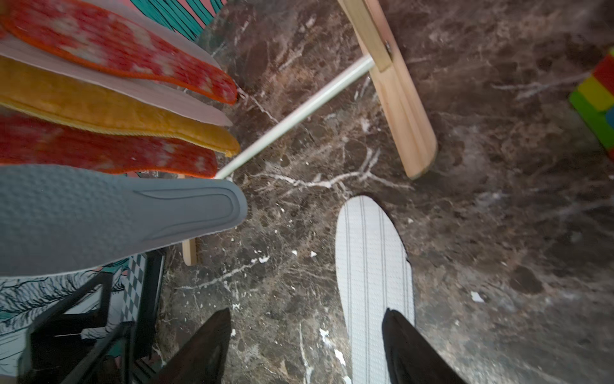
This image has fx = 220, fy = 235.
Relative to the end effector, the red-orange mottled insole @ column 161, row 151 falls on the left.
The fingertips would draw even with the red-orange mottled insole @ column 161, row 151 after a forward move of 19.8 centimetres.
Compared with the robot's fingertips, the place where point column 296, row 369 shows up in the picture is lower.
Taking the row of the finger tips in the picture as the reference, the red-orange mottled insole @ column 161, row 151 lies above it.
